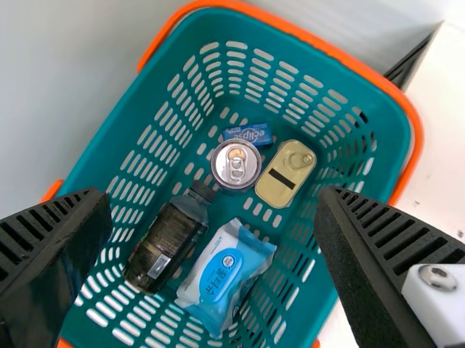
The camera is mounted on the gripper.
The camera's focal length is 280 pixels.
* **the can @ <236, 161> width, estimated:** 2.1 in
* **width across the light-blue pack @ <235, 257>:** 3.1 in
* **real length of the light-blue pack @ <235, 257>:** 5.3 in
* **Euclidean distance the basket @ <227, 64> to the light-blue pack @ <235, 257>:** 10.2 in
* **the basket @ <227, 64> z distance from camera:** 14.8 in
